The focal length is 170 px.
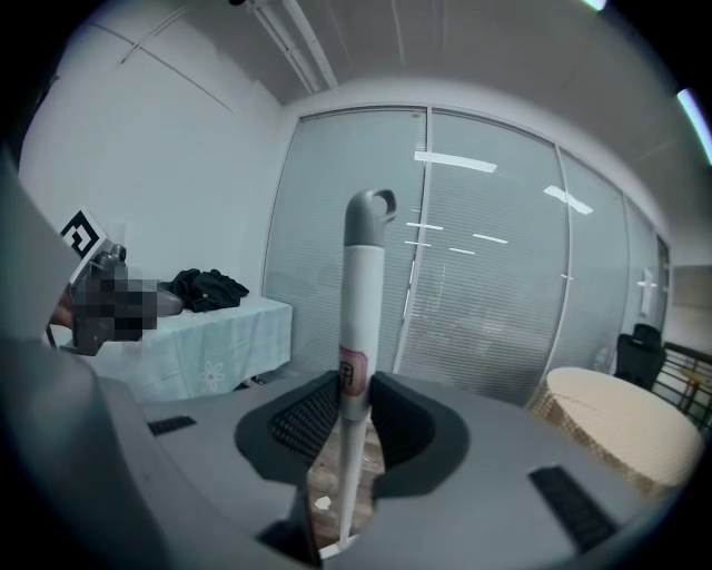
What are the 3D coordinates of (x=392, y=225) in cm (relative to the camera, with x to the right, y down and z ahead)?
(21.3, -36.8, 98.1)

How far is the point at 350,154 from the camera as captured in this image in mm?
1017

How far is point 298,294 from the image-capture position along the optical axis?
1144 mm

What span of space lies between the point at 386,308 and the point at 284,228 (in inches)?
36.54

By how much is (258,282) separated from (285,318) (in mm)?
409

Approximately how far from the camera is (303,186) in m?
1.110

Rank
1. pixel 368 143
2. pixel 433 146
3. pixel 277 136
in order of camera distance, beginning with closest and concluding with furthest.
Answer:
pixel 433 146 → pixel 368 143 → pixel 277 136

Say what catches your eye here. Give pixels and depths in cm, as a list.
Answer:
- broom (362, 291): 8.4 cm

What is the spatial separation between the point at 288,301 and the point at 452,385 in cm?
126.1

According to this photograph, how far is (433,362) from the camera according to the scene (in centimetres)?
93.8

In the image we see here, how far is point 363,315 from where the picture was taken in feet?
0.290

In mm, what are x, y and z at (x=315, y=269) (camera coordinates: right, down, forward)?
(-282, -105, 1108)

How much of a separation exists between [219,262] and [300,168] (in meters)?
0.916

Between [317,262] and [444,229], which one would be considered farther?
[317,262]

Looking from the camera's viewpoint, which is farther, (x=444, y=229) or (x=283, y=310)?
(x=283, y=310)

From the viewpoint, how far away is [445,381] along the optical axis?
0.919 meters

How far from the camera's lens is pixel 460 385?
0.895 metres

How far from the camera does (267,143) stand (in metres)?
1.082
